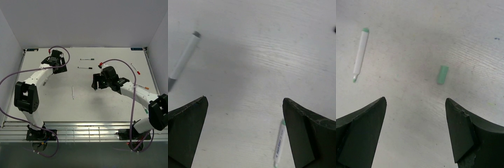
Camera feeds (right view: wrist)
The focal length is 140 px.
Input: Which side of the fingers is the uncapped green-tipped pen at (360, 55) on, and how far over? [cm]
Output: left: 11.9 centimeters
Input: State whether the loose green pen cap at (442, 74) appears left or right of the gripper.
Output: right
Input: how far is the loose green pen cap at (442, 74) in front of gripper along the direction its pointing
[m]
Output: 0.082 meters
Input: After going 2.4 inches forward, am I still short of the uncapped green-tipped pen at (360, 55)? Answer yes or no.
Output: yes
